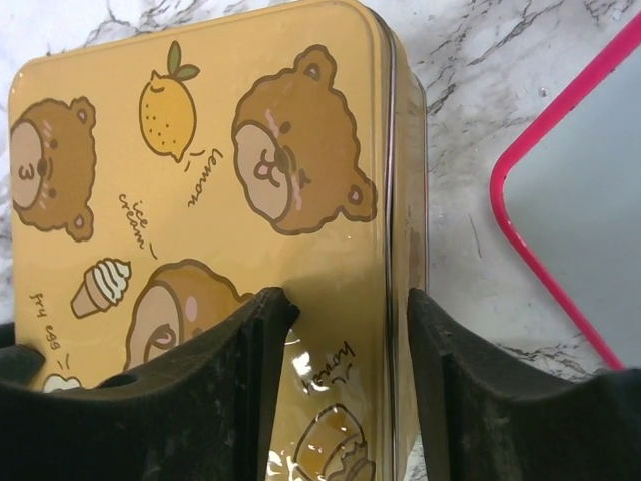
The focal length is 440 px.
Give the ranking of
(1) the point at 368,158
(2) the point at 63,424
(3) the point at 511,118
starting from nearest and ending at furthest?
(2) the point at 63,424, (1) the point at 368,158, (3) the point at 511,118

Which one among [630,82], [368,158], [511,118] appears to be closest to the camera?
[630,82]

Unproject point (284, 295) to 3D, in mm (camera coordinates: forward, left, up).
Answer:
(145, 11, -18)

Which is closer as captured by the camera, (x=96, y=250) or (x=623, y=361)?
(x=623, y=361)

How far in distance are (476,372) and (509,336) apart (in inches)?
4.96

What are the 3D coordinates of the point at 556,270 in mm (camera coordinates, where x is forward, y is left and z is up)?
(154, -88, -11)

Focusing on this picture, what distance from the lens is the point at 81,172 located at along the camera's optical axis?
0.640 ft

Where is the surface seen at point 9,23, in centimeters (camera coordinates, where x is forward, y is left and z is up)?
(29.8, 19.9, 13.9)

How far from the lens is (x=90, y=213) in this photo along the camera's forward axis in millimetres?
194

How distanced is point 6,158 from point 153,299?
199mm

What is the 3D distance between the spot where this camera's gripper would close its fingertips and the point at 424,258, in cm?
5.4

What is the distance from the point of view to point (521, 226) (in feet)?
0.521

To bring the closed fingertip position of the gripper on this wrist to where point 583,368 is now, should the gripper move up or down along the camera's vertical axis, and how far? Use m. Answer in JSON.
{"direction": "down", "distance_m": 0.035}

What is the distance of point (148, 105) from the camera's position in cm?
17.8

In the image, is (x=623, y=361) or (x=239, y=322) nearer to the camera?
(x=239, y=322)

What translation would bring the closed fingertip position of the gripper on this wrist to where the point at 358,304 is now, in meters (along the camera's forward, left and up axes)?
(-0.008, -0.003, -0.001)

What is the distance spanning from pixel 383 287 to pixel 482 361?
0.058m

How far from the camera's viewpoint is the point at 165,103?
0.174 meters

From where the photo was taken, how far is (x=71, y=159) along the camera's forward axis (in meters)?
0.198

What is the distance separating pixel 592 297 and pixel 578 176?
46mm

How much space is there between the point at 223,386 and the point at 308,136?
0.091m

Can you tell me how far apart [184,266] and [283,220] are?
0.155ft

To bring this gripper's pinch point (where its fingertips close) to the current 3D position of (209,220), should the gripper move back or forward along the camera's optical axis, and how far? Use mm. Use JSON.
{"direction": "forward", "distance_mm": 18}

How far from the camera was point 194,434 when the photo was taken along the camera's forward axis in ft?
0.227

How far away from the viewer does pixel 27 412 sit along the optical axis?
0.041 m

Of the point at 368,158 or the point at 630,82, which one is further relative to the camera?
the point at 368,158

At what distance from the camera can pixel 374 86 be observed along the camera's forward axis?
137mm
